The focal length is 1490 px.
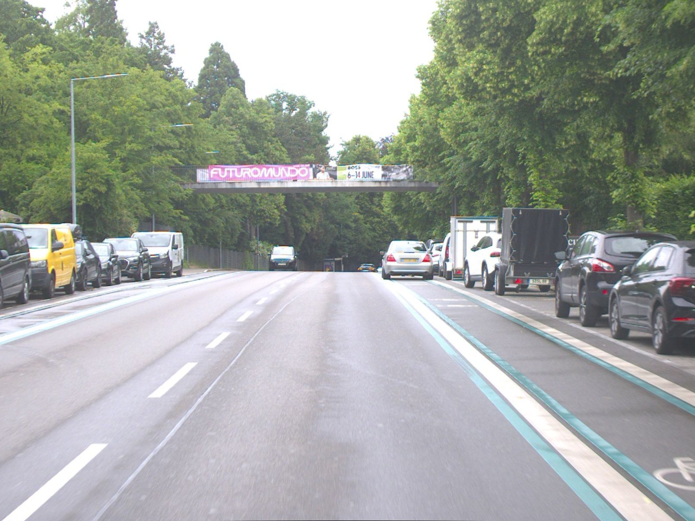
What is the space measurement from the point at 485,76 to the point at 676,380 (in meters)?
39.2

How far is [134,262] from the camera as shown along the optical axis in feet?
179

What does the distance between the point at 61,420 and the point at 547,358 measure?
7335mm

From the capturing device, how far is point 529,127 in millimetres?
51818

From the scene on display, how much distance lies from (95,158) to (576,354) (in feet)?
192

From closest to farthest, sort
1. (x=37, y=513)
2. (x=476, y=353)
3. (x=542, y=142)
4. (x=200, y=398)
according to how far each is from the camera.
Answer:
(x=37, y=513)
(x=200, y=398)
(x=476, y=353)
(x=542, y=142)

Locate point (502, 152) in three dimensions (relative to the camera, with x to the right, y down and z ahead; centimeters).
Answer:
(630, -436, 6041)

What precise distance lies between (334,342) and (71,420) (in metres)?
8.04

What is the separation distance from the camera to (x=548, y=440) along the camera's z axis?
10939 mm

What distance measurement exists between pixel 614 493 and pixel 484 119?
53.0 meters

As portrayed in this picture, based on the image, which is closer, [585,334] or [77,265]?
[585,334]

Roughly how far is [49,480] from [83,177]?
225 ft

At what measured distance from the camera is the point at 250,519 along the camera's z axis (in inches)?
308

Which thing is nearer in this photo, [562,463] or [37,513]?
[37,513]

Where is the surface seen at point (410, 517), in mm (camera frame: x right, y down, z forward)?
(334, 1365, 7964)

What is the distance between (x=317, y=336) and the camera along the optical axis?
842 inches

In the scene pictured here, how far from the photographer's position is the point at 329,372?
15996 millimetres

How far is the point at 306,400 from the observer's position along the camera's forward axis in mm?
13498

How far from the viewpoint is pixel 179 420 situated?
39.2 feet

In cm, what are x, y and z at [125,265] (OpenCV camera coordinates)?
(-736, 18, 4937)

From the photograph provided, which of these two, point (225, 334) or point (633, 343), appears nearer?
point (633, 343)

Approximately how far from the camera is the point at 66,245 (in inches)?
1528

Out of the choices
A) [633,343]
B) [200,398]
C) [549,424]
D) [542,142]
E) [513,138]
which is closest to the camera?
[549,424]
